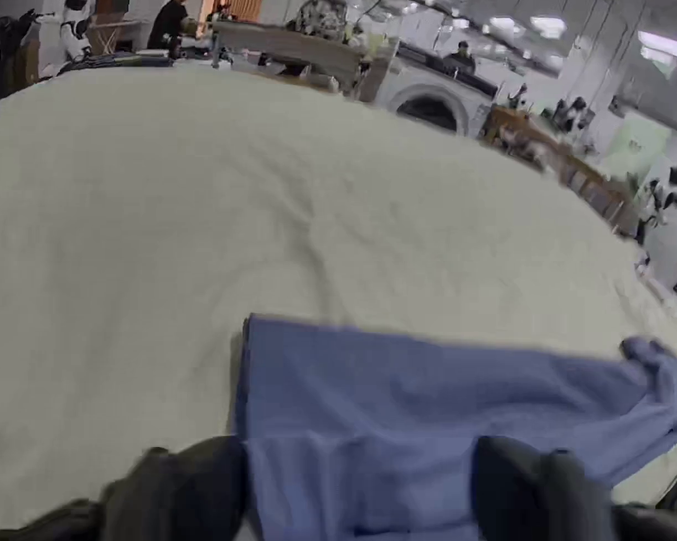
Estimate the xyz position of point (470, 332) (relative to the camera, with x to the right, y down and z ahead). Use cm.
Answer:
(10.8, 5.0, 23.8)

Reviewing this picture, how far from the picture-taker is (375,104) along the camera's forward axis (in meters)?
1.445

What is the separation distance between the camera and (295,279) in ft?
0.737

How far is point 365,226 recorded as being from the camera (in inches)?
12.01

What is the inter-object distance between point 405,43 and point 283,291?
1534mm

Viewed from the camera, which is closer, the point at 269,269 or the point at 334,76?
the point at 269,269

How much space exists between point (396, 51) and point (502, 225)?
1263 millimetres

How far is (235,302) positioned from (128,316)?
0.226 ft

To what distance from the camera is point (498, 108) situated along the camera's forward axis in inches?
56.55

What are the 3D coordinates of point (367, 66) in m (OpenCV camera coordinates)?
(0.139, -1.099, 1.466)

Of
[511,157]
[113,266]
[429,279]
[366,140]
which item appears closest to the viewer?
[113,266]

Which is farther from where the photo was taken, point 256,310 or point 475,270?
point 475,270

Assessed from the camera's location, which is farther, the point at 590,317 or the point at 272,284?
the point at 590,317

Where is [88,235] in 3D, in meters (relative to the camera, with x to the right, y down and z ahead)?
(-0.190, -0.031, 0.192)

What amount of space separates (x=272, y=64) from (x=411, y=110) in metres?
1.045

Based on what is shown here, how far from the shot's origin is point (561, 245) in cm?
50.6

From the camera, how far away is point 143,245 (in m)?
0.203

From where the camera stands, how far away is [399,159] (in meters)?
0.518

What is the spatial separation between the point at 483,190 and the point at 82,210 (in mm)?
624

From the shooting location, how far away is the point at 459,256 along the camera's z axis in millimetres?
325

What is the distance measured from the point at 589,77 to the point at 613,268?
7.031 m

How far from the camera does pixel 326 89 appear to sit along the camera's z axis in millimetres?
1799

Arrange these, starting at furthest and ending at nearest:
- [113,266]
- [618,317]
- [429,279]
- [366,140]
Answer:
[366,140], [618,317], [429,279], [113,266]
